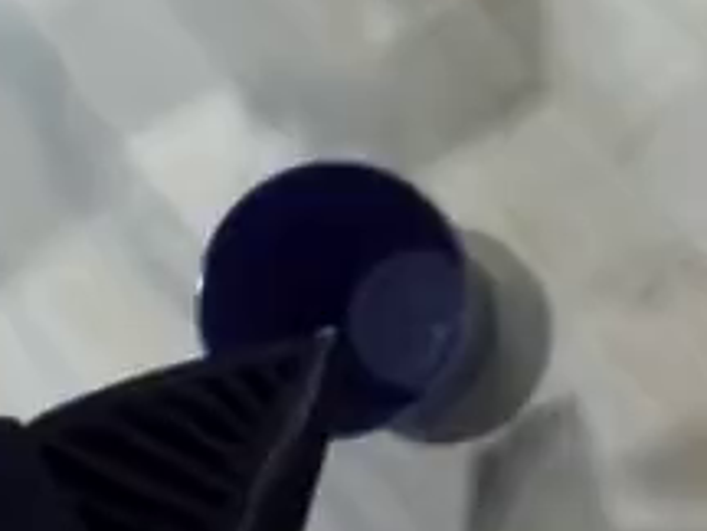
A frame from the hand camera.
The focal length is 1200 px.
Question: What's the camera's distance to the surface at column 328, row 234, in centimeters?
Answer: 36.9

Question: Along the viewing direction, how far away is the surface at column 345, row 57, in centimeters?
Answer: 45.0

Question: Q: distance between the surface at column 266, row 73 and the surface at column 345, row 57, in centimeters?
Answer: 3.0

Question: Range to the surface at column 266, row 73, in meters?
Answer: 0.457

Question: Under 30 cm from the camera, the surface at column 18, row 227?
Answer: Nope

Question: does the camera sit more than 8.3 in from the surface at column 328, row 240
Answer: Yep

